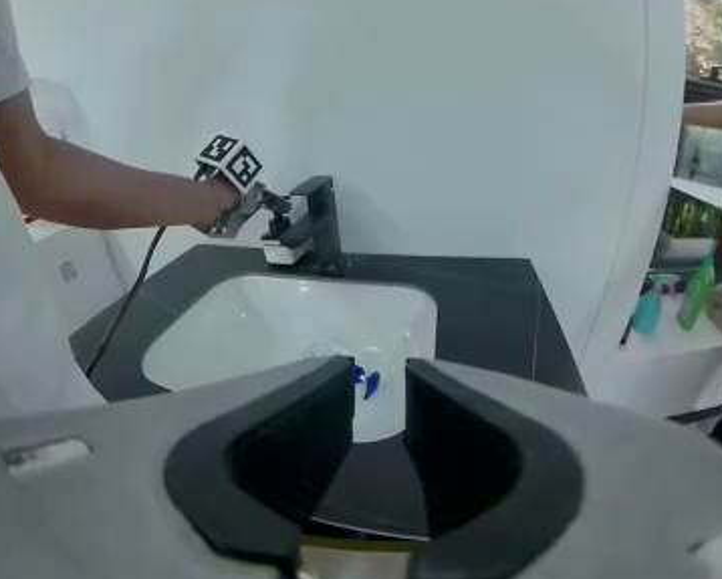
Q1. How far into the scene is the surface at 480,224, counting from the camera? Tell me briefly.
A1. Depth: 21.6 inches.

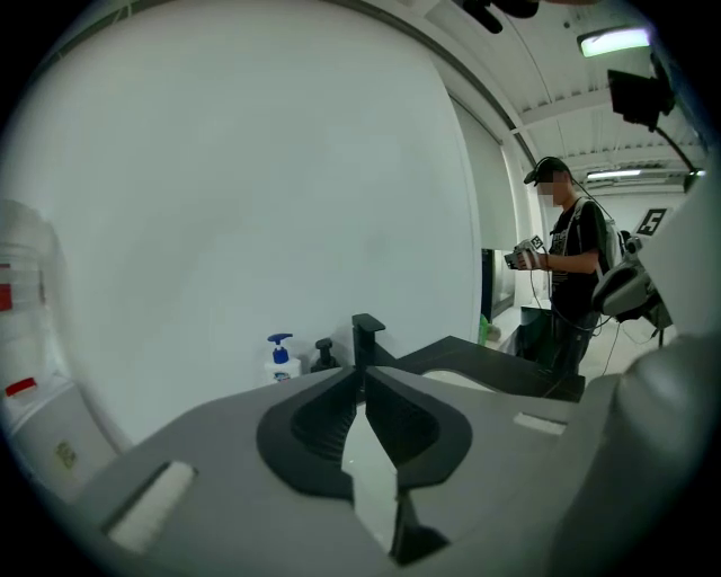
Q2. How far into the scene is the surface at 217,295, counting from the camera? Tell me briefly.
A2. Depth: 10.4 inches.

